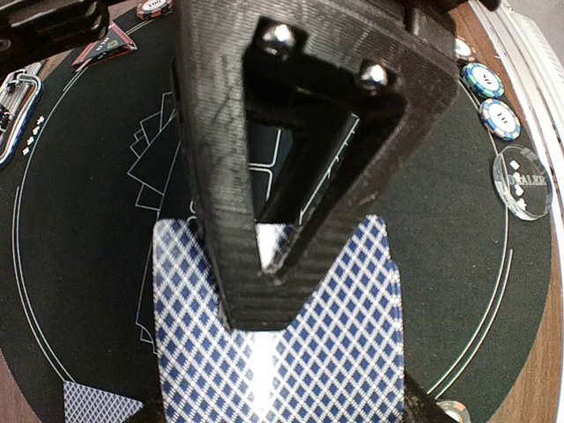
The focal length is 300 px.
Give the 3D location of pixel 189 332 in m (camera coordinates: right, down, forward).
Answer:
(-0.023, 0.025, 0.061)

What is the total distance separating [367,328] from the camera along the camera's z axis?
67 mm

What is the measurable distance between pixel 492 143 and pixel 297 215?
19.1cm

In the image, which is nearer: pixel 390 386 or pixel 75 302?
pixel 390 386

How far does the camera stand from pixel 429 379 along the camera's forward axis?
0.464ft

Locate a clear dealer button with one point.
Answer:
(522, 181)

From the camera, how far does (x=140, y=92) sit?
201 millimetres

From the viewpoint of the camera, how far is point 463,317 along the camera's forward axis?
5.99 inches

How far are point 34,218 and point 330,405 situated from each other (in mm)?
233

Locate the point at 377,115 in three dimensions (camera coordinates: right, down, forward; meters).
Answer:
(0.020, -0.024, 0.064)

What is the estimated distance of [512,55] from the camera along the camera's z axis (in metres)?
0.237

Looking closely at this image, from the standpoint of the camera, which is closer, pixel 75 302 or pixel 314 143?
pixel 314 143

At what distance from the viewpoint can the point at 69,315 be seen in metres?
0.148

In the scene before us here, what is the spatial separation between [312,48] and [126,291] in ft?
0.542

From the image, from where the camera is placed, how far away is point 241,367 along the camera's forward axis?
6.2cm

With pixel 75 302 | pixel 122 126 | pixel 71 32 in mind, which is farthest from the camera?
pixel 122 126

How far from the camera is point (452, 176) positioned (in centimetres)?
18.1

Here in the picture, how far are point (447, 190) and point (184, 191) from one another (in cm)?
16.9
